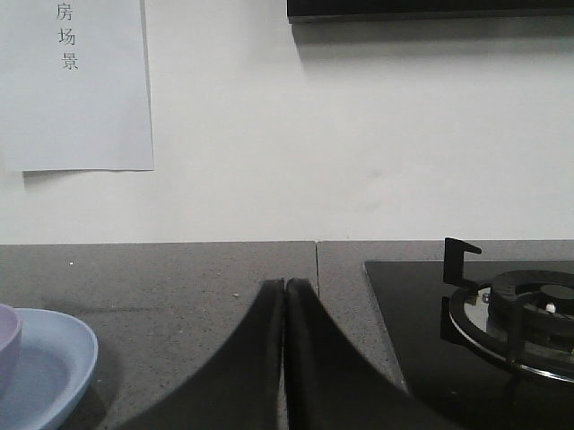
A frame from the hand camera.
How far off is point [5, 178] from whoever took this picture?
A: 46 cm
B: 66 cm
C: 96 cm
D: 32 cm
B: 66 cm
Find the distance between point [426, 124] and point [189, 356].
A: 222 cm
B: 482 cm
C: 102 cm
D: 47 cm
D: 47 cm
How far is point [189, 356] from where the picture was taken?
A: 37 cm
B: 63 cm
A: 37 cm
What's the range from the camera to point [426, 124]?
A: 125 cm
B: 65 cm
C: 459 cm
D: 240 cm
B: 65 cm
